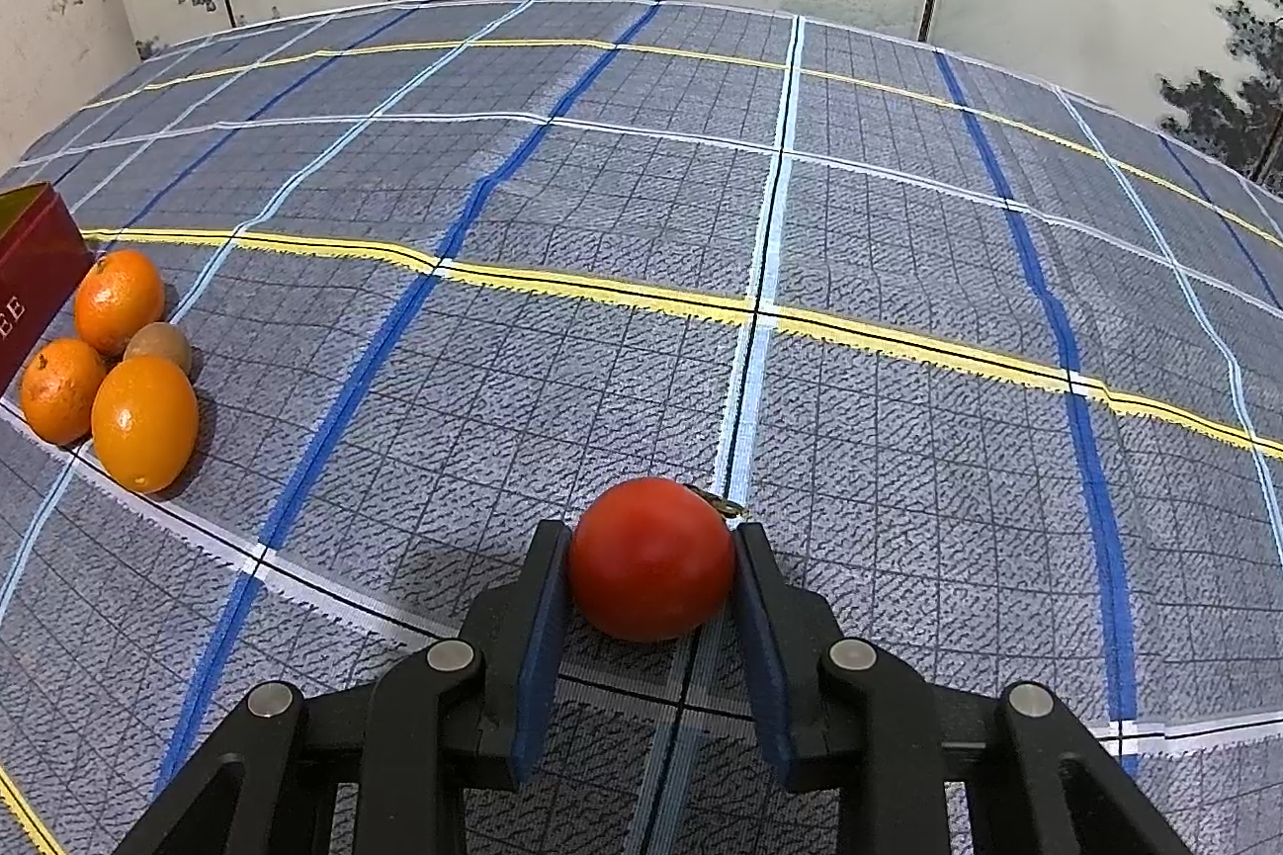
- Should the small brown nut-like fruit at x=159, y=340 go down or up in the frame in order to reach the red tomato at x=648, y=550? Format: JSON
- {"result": "down"}
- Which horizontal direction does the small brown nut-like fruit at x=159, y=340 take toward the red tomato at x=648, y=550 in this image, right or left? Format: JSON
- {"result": "right"}
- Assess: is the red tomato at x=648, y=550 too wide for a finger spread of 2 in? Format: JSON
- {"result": false}
